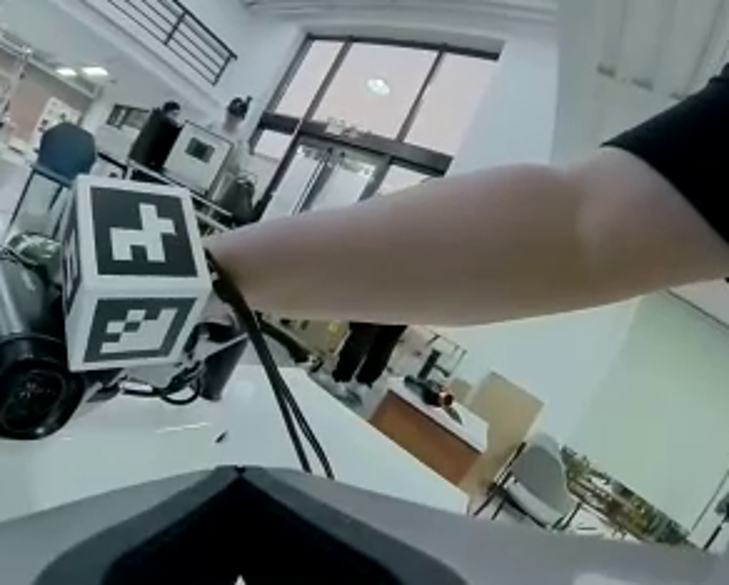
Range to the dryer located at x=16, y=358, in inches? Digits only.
5.1
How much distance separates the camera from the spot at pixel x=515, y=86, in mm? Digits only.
4159
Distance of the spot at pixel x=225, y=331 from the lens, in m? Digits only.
0.262
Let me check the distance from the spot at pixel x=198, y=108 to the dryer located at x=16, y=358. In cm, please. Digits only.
664.9
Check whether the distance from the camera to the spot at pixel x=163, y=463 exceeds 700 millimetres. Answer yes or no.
no
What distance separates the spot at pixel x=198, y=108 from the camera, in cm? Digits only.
545.5
